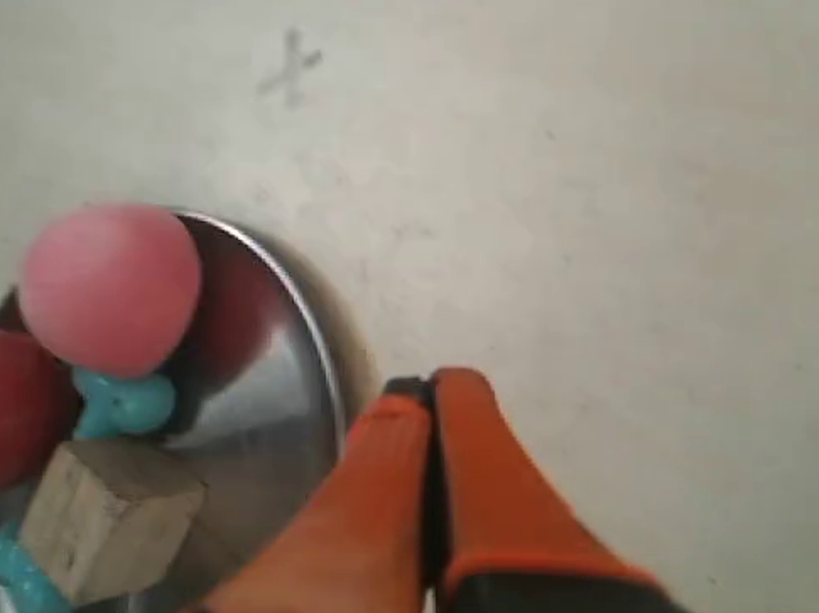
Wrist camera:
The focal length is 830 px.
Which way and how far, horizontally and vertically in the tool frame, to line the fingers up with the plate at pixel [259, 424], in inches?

left by 3.2 / down by 6.1

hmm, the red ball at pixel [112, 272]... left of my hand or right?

left

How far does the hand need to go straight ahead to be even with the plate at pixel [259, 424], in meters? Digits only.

0.229

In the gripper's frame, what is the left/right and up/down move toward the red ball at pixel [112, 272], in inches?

left by 5.4 / down by 3.0

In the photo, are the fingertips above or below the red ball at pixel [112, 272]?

below

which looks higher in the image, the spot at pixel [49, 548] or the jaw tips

the jaw tips

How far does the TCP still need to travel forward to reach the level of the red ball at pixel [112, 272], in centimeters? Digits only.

22.9

